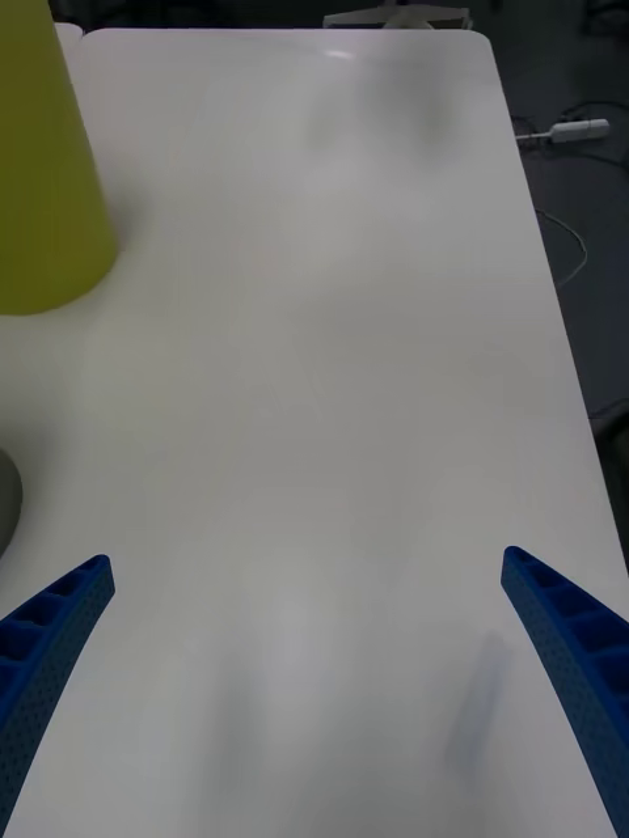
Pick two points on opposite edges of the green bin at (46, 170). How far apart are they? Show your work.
Actual size ≈ 20.7 cm
Opposite edges: (58, 38), (58, 307)
Apparent size = 307 − 38 = 269 px
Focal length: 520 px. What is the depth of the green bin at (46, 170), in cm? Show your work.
Depth = focal length × actual size ÷ apparent size = 520 × 20.7 ÷ 269 = 40.0 cm
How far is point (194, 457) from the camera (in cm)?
39.6
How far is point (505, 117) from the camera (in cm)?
62.9
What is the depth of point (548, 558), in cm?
35.2
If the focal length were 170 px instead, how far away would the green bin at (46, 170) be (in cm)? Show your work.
Depth = focal length × actual size ÷ apparent size = 170 × 20.7 ÷ 269 = 13.1 cm
